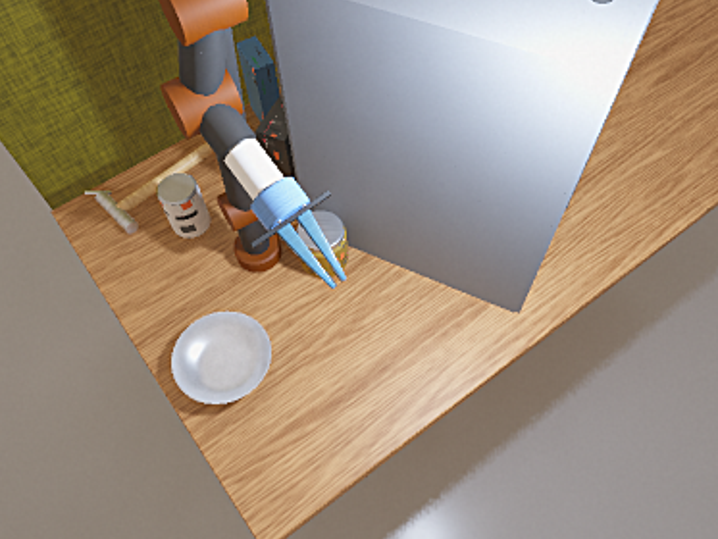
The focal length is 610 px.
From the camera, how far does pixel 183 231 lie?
1.14m

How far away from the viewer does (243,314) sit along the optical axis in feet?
3.39

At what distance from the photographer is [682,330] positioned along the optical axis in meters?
1.95

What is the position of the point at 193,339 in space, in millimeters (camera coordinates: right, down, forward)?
(-284, 121, 1029)

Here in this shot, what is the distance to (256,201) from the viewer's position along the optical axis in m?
0.68

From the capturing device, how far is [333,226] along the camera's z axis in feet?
3.46

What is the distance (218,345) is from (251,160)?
1.489 ft

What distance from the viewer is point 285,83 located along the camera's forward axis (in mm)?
870

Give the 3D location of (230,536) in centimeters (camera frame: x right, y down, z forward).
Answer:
(-35.9, 73.9, 164.7)

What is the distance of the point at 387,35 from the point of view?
722 mm

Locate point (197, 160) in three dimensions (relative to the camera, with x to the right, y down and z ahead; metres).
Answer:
(-0.332, -0.221, 1.248)

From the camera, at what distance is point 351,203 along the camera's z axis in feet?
3.38

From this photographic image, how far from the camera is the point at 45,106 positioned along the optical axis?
1330 mm
